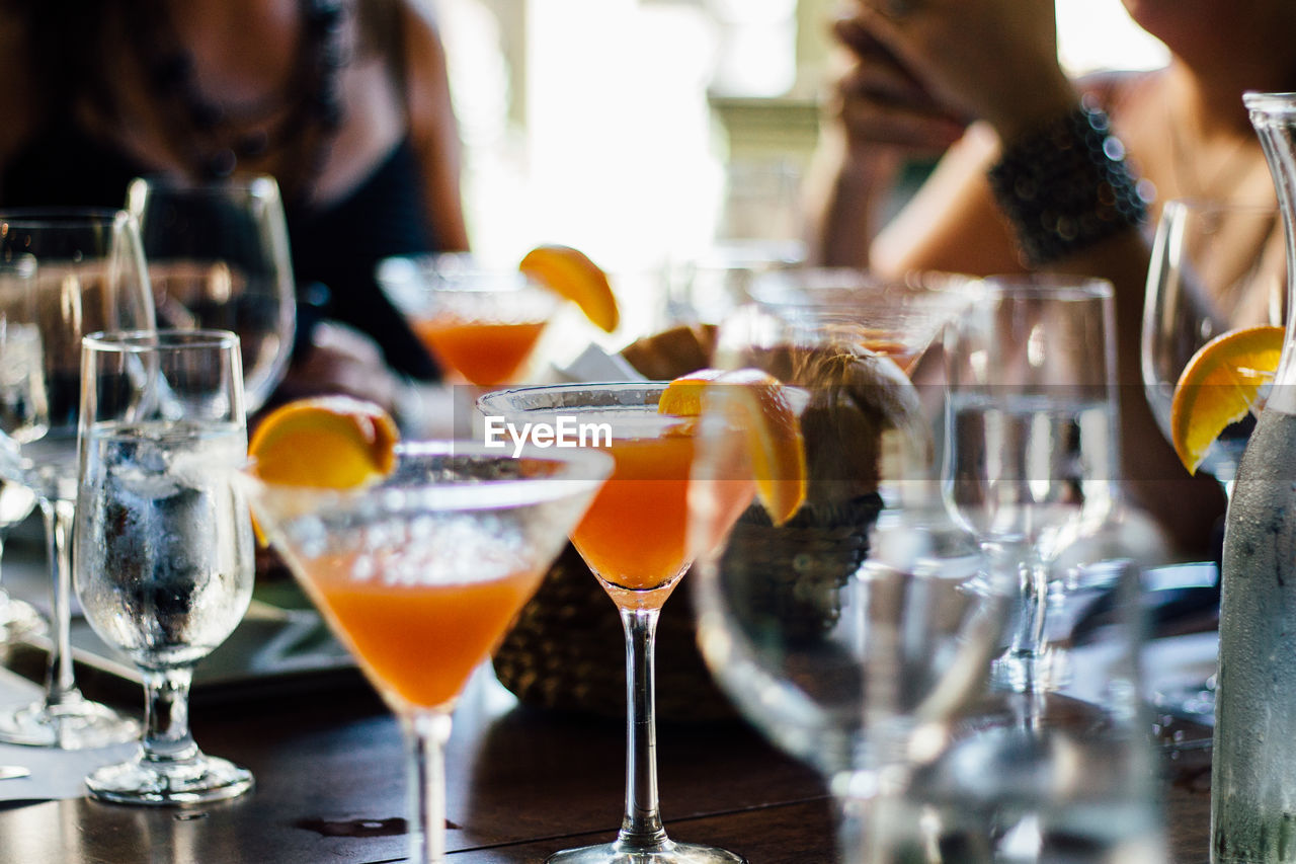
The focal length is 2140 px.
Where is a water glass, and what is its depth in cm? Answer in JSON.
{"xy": [163, 536], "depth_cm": 78.4}
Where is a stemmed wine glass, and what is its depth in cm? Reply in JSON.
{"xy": [841, 576], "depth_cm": 60.4}
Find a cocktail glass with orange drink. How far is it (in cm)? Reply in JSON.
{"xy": [426, 572], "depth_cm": 64.2}
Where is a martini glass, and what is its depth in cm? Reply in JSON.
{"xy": [470, 313], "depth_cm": 138.8}
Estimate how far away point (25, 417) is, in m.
0.880
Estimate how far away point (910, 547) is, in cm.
60.1
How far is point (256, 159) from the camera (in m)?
1.732
